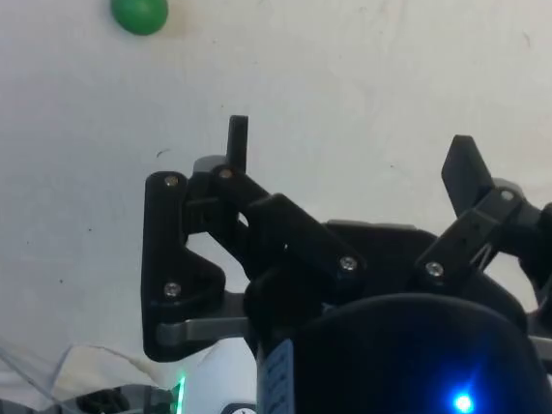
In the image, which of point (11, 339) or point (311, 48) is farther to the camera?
point (11, 339)

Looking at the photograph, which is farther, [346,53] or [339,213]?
[339,213]

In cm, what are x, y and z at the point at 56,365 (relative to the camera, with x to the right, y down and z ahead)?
(-27.8, 20.1, 74.8)

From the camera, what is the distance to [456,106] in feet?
1.787

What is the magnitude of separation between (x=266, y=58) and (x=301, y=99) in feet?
0.163

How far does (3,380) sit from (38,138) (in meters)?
0.380

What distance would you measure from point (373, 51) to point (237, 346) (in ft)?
1.205

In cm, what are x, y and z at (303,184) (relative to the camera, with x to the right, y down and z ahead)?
(2.7, -2.3, 59.3)

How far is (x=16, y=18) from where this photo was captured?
0.494 m

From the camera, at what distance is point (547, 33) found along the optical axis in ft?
1.657

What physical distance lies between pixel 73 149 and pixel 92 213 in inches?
3.01

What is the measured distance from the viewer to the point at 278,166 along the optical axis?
0.580m

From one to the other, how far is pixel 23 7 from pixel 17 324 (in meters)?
0.388

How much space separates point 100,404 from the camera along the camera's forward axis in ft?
2.594

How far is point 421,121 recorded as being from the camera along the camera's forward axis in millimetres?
553

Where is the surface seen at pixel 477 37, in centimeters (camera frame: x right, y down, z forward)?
(17.1, -14.4, 50.6)

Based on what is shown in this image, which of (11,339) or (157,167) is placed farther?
(11,339)

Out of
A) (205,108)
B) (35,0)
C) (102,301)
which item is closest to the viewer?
(35,0)

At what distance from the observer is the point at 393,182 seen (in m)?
0.593

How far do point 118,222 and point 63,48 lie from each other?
18.9 centimetres

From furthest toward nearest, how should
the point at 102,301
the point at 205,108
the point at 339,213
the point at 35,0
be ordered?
1. the point at 102,301
2. the point at 339,213
3. the point at 205,108
4. the point at 35,0

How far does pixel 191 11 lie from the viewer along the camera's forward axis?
1.610 feet

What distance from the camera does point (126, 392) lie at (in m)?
0.780
